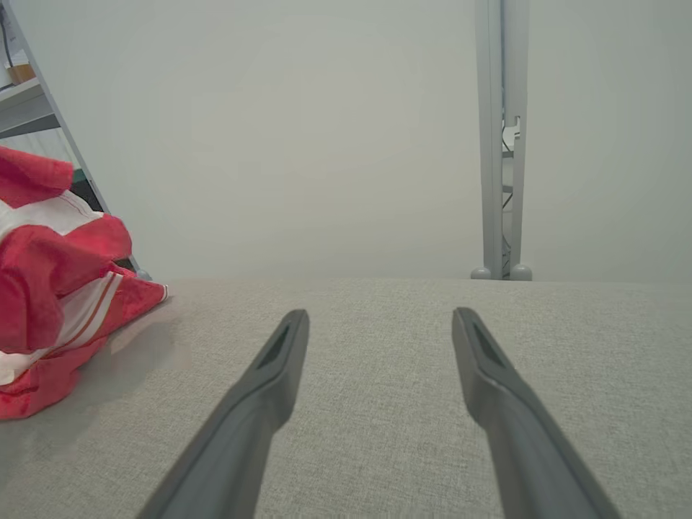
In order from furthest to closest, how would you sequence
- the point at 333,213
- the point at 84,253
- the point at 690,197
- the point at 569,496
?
1. the point at 333,213
2. the point at 690,197
3. the point at 84,253
4. the point at 569,496

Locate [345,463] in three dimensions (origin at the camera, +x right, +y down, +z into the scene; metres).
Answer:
(-0.001, 0.120, 0.200)

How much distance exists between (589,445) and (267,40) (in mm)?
722

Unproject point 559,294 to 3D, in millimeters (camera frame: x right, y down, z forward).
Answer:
(211, 34, 333)

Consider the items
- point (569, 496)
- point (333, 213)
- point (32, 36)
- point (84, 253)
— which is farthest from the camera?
point (32, 36)

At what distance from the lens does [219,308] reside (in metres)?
0.436

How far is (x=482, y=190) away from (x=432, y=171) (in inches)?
3.63

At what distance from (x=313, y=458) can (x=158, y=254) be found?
926mm

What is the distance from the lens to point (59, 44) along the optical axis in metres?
0.829

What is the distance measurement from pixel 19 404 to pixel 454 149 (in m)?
0.627

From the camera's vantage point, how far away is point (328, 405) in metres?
0.243

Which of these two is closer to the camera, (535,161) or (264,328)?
(264,328)

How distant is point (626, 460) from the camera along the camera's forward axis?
6.47 inches

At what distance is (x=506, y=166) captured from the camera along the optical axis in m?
0.576

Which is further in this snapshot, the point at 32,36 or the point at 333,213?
the point at 32,36

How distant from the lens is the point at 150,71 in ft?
2.510

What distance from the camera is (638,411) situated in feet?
0.616

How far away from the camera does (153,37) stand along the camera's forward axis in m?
0.730

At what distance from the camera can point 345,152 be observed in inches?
26.36

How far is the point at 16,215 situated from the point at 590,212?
69.9cm

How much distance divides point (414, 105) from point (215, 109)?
39.9 centimetres

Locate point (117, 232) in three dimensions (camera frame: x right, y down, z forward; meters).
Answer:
(-0.222, -0.026, 0.365)

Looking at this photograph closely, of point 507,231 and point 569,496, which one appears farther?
point 507,231
